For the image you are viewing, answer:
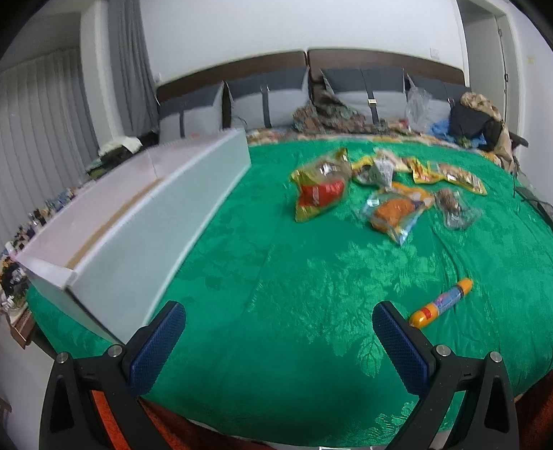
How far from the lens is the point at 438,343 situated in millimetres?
131

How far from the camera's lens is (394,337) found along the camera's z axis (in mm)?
78

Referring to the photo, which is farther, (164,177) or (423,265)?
(164,177)

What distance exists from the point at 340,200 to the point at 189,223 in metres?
0.220

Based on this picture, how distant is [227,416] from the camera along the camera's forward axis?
114 mm

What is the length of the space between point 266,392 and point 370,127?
1.182 meters

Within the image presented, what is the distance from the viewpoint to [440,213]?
27.7 centimetres

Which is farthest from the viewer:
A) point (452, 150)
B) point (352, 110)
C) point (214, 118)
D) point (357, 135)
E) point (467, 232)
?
point (214, 118)

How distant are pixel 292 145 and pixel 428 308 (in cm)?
59.8

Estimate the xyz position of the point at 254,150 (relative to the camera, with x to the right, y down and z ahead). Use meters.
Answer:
(-0.070, -0.236, 0.668)

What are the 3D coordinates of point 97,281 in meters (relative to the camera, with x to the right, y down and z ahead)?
(-0.150, 0.044, 0.136)

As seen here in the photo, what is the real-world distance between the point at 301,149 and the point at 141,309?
1.819ft

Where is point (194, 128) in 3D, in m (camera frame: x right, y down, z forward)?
(-0.575, -0.692, 1.390)

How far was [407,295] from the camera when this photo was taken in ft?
0.590

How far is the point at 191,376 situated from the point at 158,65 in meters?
2.235

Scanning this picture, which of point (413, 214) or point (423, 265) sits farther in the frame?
point (413, 214)

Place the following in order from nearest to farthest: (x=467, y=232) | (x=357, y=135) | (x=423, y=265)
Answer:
(x=423, y=265)
(x=467, y=232)
(x=357, y=135)

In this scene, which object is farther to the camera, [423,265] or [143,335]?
[423,265]

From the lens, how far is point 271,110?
4.160 ft

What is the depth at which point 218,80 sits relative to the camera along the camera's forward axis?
1381 millimetres

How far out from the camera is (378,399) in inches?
4.34

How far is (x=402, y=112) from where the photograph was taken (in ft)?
3.679

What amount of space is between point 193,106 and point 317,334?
65.36 inches
